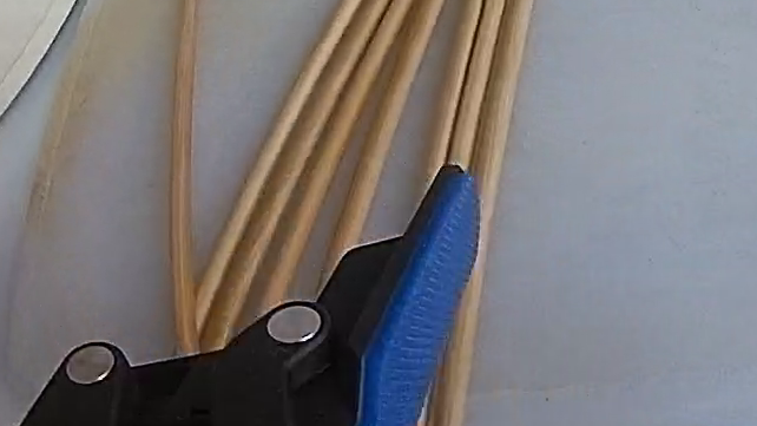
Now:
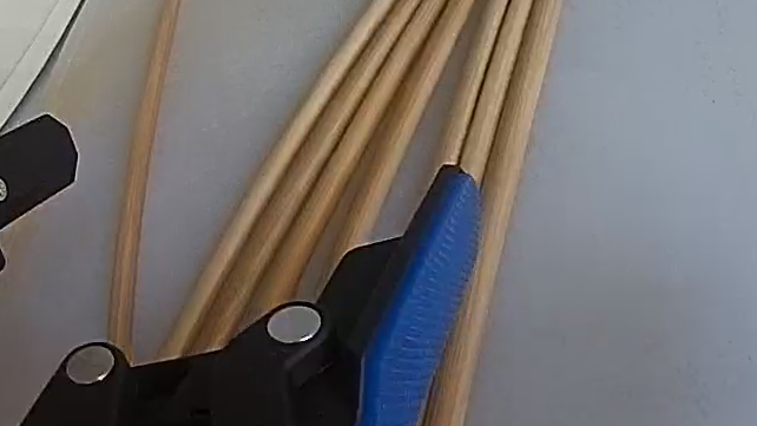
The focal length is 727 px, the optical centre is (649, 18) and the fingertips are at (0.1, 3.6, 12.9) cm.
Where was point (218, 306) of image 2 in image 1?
[252, 233]
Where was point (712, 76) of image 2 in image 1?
out of view
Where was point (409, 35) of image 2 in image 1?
out of view
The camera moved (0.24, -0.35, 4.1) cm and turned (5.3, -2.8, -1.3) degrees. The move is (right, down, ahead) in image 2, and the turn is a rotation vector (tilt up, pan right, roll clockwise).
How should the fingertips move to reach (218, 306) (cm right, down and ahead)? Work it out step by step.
Same point in image 1: (252, 233)
Lens distortion: too large to triangulate
Depth ≈ 14.7 cm
Right of the camera ≈ -10.7 cm
Down from the camera ≈ 7.1 cm
From the fingertips = (right, down, depth) - fingertips = (-10.7, 7.1, 14.7) - (0.1, 3.6, 12.9) = (-10.8, 3.5, 1.8) cm
If I closed now, would that point be between the fingertips? no
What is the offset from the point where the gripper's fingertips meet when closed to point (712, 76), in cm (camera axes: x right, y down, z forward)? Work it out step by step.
Same point in image 1: out of view, so can't triangulate
Depth ≈ 17.7 cm
Right of the camera = (x - centre x) · depth / focal length = (712 - 649) · 17.7 / 727 = 1.5 cm
Down from the camera = (y - centre y) · depth / focal length = (76 - 18) · 17.7 / 727 = 1.4 cm
From the fingertips = (right, down, depth) - fingertips = (1.5, 1.4, 17.7) - (0.1, 3.6, 12.9) = (1.4, -2.2, 4.8) cm
If I closed now, would that point be between the fingertips? no
